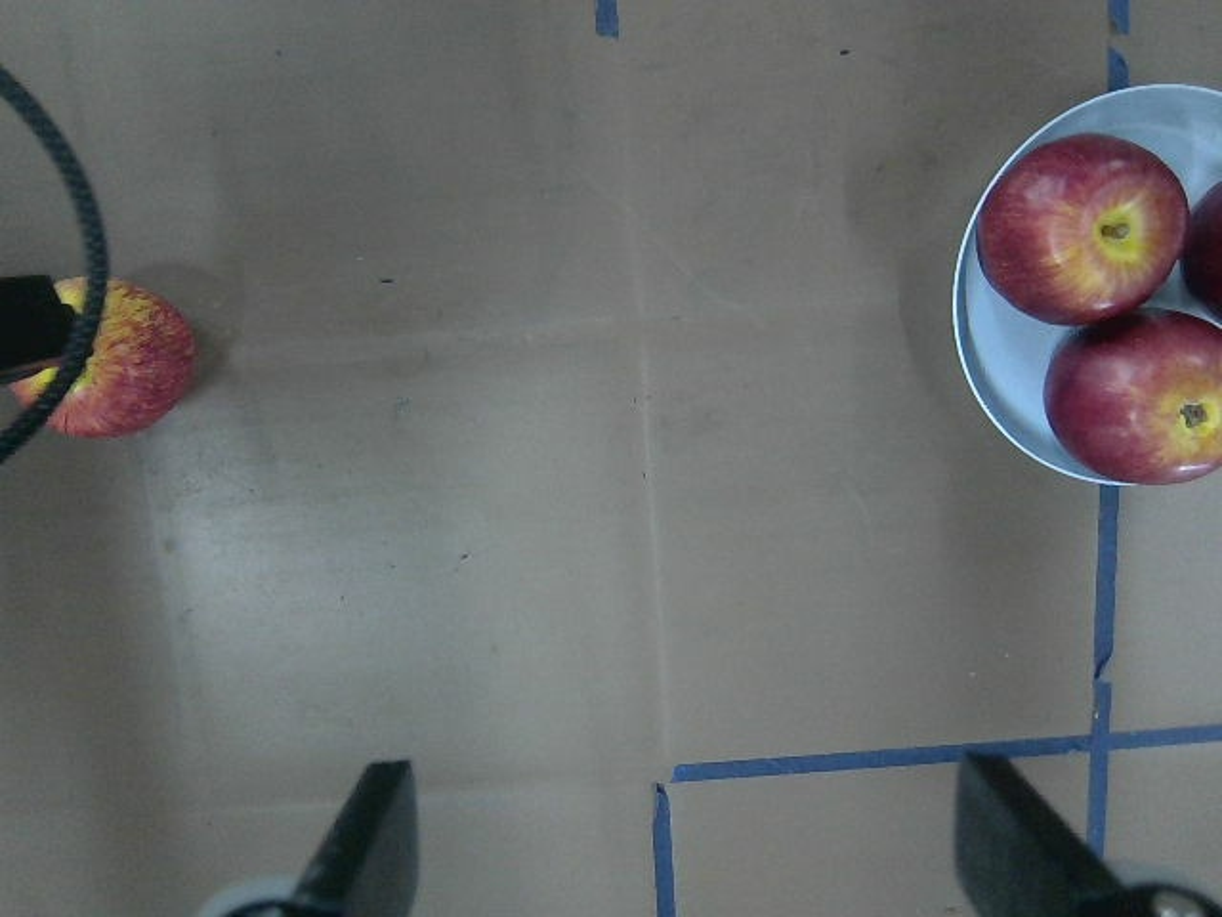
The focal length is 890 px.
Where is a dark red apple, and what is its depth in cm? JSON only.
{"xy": [1135, 381], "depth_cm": 36.8}
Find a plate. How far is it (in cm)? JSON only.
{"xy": [1007, 344], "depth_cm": 42.1}
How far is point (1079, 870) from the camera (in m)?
0.110
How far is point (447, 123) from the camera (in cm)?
41.4
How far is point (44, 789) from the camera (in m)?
0.471
